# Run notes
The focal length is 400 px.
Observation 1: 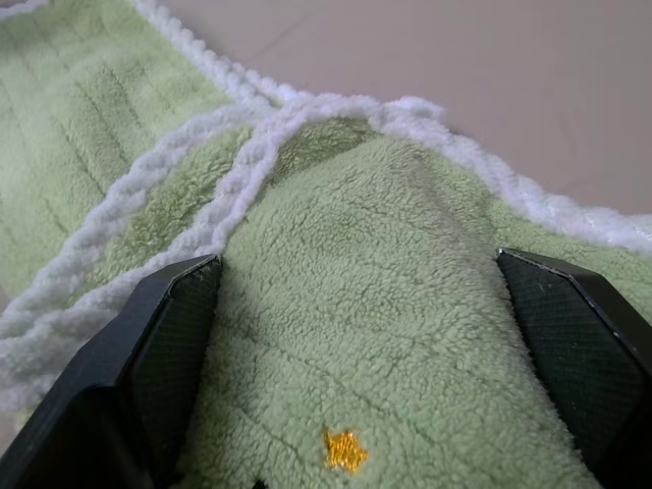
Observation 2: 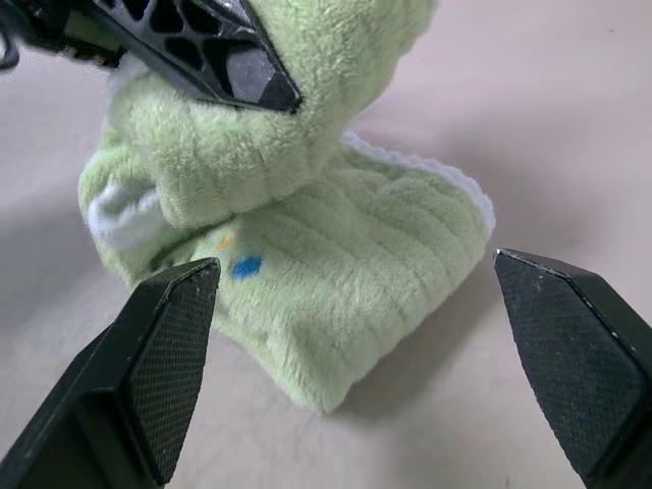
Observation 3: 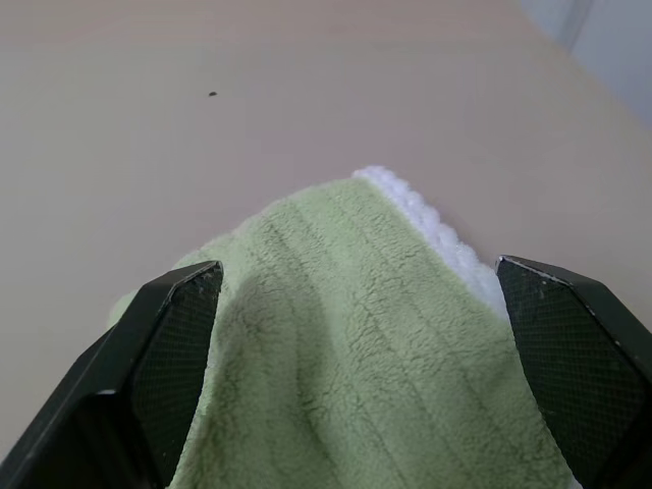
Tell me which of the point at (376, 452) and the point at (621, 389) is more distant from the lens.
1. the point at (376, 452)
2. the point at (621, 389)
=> 1.
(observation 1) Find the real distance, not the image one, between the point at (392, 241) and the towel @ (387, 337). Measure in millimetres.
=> 23 mm
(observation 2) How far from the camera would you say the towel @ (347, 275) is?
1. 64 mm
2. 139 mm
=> 2.
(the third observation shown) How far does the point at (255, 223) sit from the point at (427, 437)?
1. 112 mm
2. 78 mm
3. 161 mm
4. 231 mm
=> 2.
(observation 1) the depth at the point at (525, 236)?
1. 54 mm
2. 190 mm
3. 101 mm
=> 3.
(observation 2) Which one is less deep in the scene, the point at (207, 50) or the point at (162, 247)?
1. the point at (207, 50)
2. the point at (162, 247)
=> 1.
